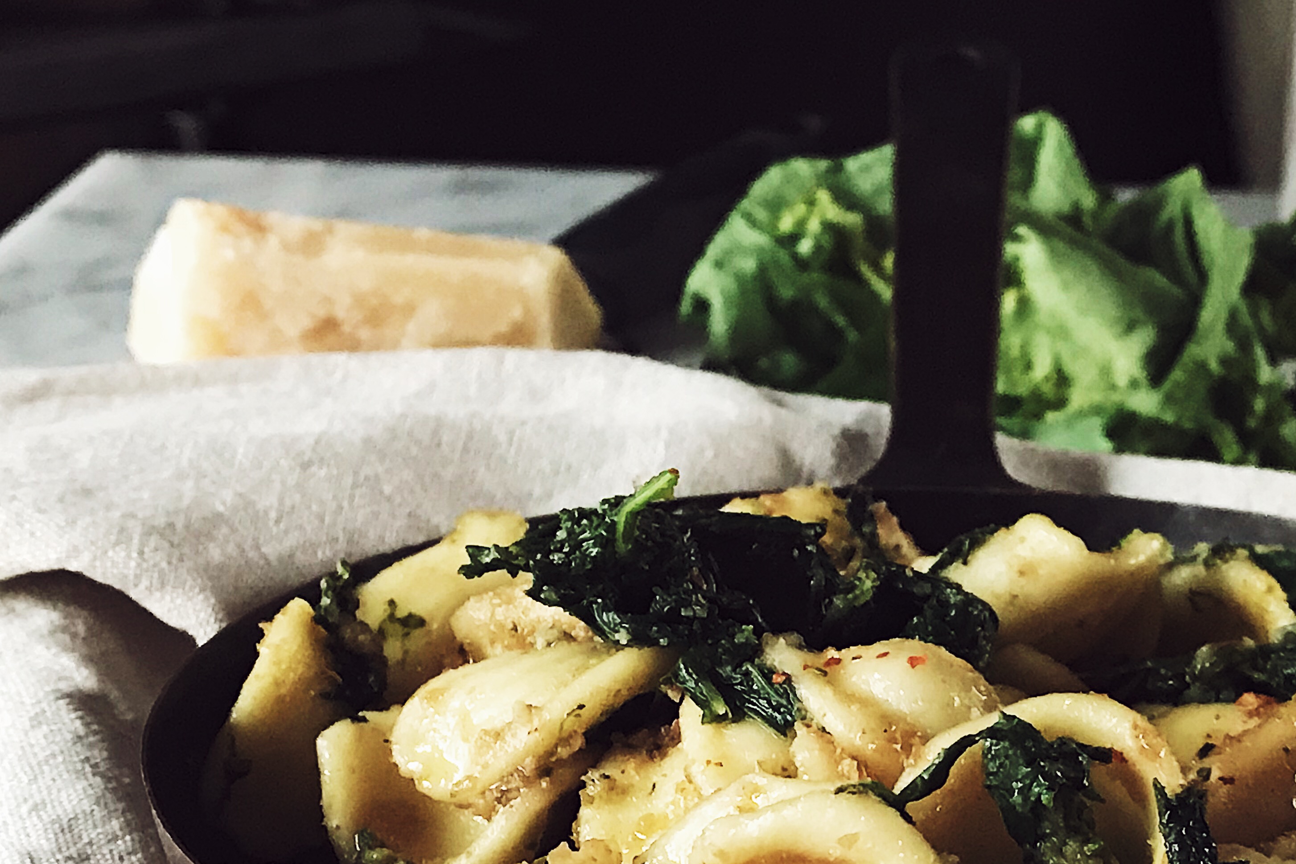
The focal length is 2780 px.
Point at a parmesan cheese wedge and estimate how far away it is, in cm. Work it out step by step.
Location: (346, 288)
Opposite edges: (133, 285), (590, 295)
Size in pixels = sqrt((590 - 133)^2 + (295 - 285)^2) = 457 px
Actual size: about 8.8 cm
Depth = focal length * actual size / size in pixels = 2780 * 8.8 / 457 = 53.5 cm
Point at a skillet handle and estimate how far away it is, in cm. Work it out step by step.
Location: (946, 266)
Opposite edges: (939, 486), (957, 47)
Size in pixels = sqrt((957 - 939)^2 + (486 - 47)^2) = 439 px
Actual size: about 6.6 cm
Depth = focal length * actual size / size in pixels = 2780 * 6.6 / 439 = 41.8 cm
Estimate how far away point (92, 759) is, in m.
0.373
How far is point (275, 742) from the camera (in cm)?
35.0
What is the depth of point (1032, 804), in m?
0.310
